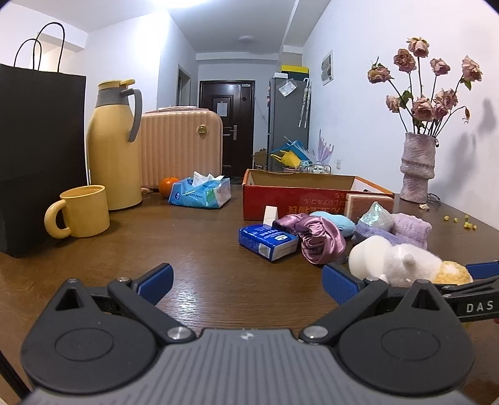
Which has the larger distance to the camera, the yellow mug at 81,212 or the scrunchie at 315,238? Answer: The yellow mug.
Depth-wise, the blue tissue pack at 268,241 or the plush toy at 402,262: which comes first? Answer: The plush toy.
